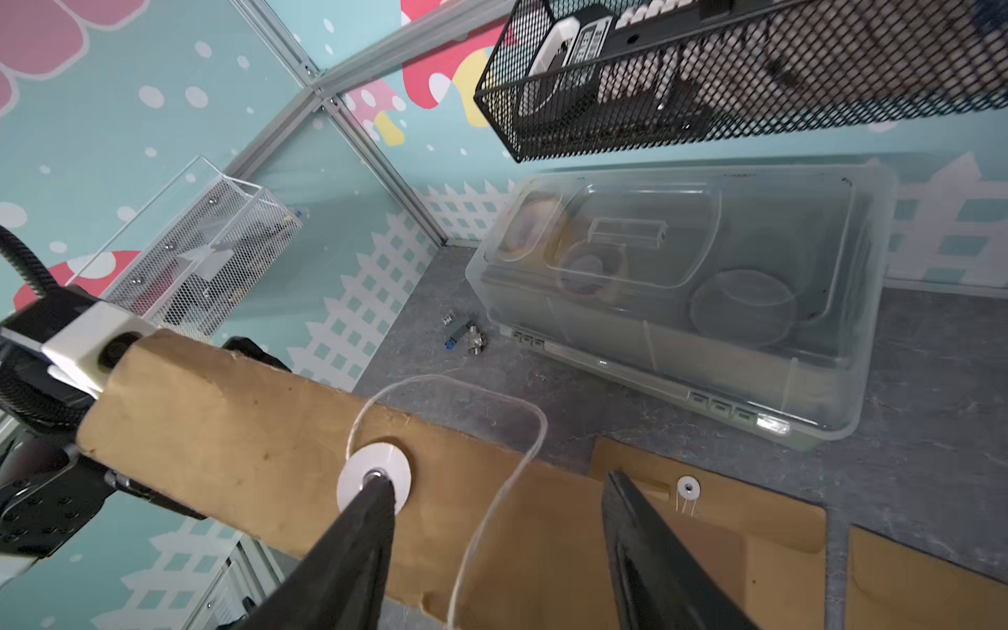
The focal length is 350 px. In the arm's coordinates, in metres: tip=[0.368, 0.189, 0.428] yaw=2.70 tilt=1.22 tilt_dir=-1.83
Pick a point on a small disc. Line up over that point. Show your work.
Small disc: at (379, 458)
Going straight down, the gripper lands at: (530, 524)
Gap right in the image ≈ -0.044 m
Gap up in the image ≈ 0.018 m
Image right, in the arm's axes = (cos(yaw), sin(yaw)) = (cos(2.70), sin(2.70)) = (-0.904, 0.427)
Image up, in the arm's axes = (-sin(yaw), cos(yaw)) = (-0.427, -0.904)
Move = gap right × image right + gap up × image up = -0.044 × (-0.904, 0.427) + 0.018 × (-0.427, -0.904) = (0.032, -0.035) m
Goal = tip + move = (0.368, 0.189) + (0.032, -0.035) = (0.400, 0.154) m
Distance to move = √(0.032² + (-0.035)²) = 0.047 m
Already lined up (within 0.02 m)? 0.047 ≥ 0.02, so no
